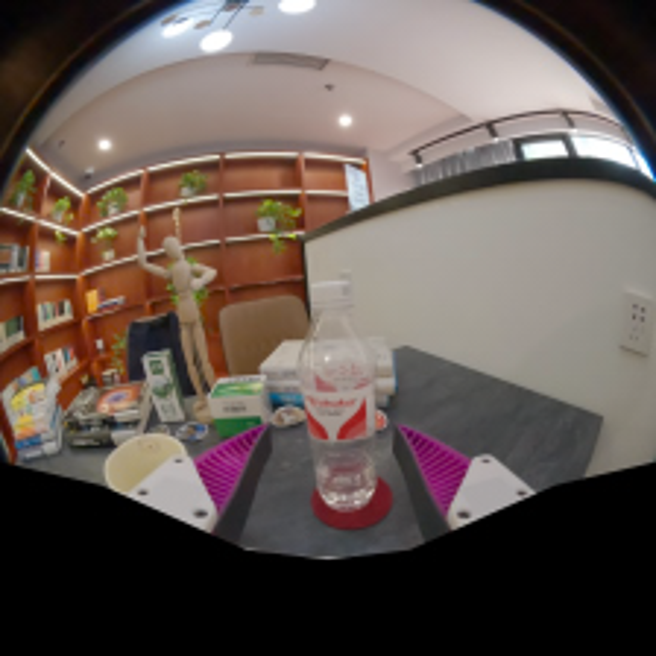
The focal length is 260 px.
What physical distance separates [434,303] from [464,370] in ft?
0.584

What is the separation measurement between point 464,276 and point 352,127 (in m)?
2.297

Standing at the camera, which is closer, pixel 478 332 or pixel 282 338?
pixel 478 332

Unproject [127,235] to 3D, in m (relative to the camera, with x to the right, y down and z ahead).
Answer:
(-1.949, -0.884, 1.757)

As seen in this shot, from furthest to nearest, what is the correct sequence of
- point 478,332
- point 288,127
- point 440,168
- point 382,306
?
point 440,168 > point 288,127 > point 382,306 > point 478,332

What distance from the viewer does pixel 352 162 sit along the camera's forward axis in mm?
2466

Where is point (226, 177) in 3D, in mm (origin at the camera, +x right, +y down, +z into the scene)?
(-1011, -1486, 2072)

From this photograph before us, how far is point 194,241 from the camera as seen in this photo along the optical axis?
206.0 centimetres

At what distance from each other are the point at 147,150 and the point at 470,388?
2.819 meters

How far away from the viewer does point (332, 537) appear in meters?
0.181

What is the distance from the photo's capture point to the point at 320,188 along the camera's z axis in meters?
2.462

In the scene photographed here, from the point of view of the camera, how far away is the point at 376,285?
80.7cm

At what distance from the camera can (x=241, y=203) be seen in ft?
7.148

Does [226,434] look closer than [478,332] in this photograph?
Yes

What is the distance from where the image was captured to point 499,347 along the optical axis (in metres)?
0.426

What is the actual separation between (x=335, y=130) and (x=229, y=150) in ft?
3.413

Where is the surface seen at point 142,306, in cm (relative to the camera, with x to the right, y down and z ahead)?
(-179.8, -20.3, 197.1)

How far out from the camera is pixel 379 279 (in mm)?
785

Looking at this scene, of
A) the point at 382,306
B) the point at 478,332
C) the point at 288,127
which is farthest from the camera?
the point at 288,127

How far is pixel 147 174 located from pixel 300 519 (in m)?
2.772

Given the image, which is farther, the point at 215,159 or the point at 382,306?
the point at 215,159

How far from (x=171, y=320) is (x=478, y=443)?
1.033 metres

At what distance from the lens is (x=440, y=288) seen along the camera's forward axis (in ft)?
1.823
